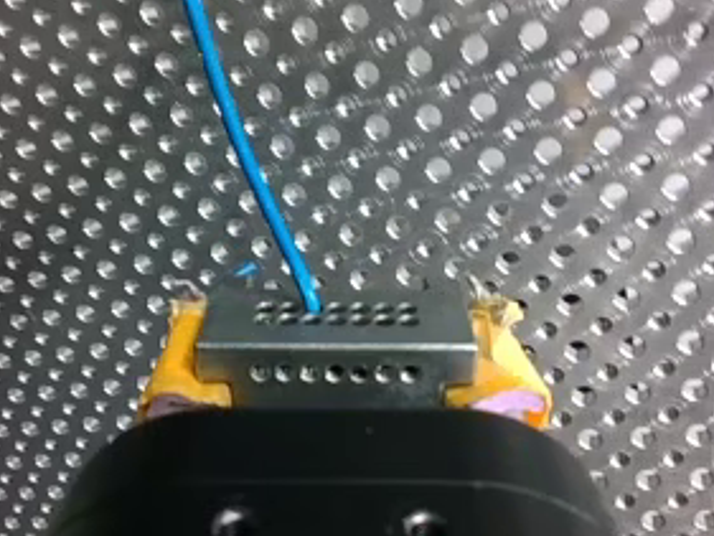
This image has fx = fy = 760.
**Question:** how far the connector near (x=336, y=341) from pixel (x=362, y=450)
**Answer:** 1.3 inches

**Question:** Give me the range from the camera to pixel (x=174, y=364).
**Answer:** 4.6 inches

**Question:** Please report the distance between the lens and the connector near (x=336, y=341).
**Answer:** 4.5 inches

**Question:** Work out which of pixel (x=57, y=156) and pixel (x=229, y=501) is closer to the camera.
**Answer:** pixel (x=229, y=501)

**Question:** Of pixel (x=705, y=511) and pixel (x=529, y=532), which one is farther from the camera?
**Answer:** pixel (x=705, y=511)

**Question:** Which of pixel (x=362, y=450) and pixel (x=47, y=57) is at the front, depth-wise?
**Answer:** pixel (x=362, y=450)

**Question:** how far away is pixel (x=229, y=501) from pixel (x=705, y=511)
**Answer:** 11.3 inches

